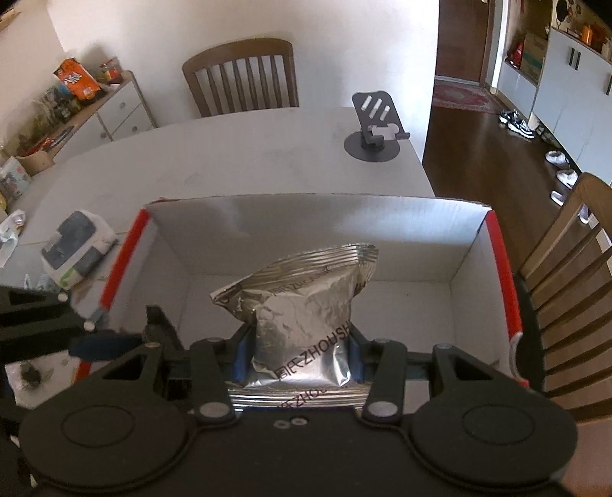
1. distance the phone stand at (375, 126) and the table at (230, 161)
Round it. Don't use digits.
twenty-two centimetres
2. distance the spot at pixel (418, 177) and the crinkled silver foil bag at (302, 306)
Round it. Don't use digits.
thirty-one centimetres
3. which one is more distant the spot at pixel (240, 100) or the white-and-blue tissue pack at (77, 249)
the spot at pixel (240, 100)
4. What's the range from the camera to the phone stand at (375, 126)? Round it. Don't use digits.
thirty-four centimetres
5. which one closer to camera, the crinkled silver foil bag at (302, 306) or the spot at pixel (418, 177)?
the crinkled silver foil bag at (302, 306)
6. What is the depth value of the table at (230, 161)? Round it. Don't use digits.
forty-two centimetres
7. Guess how far the spot at pixel (371, 58) is from the lens. Round it. Don't use digits.
eighty-nine centimetres
